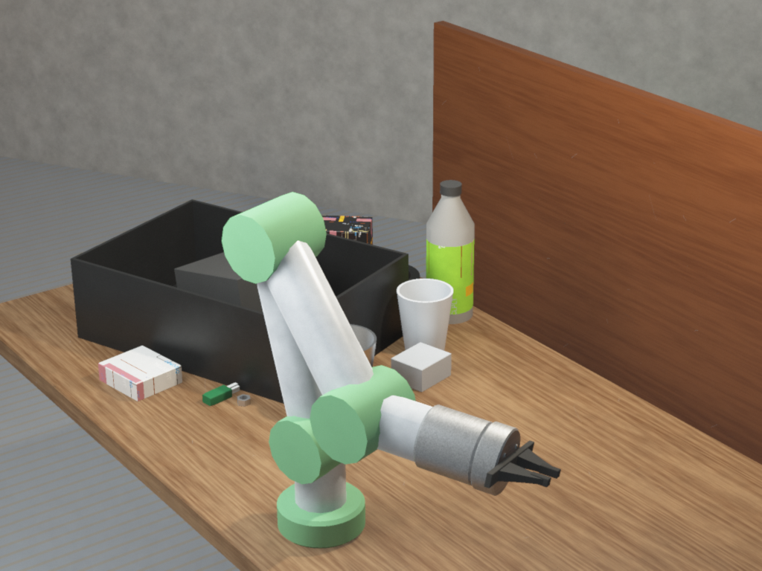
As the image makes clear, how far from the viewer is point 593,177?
242.3 centimetres

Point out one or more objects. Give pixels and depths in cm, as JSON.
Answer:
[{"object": "box", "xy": [423, 366], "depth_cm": 208.1}, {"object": "cup", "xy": [425, 311], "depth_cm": 212.9}]

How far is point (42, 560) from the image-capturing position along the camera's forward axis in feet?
10.531

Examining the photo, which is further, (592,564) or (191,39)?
(191,39)

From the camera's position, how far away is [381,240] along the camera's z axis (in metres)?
4.682

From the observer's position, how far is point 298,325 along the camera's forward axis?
164.1cm

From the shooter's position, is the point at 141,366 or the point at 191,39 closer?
the point at 141,366

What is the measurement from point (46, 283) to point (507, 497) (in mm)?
2793

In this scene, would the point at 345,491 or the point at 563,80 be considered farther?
the point at 563,80

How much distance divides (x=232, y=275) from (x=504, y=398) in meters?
0.389

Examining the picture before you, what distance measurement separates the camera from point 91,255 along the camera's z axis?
7.268 ft

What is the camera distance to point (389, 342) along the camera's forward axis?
2206 mm

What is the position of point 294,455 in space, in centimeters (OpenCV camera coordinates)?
(-9.3, 18.3, 172.8)

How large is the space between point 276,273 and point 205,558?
1.669m

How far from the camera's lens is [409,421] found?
158.5 centimetres

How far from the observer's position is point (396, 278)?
2.182 m

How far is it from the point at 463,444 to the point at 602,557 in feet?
0.925

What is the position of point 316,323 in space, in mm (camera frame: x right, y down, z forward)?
(-65, 39, 1633)
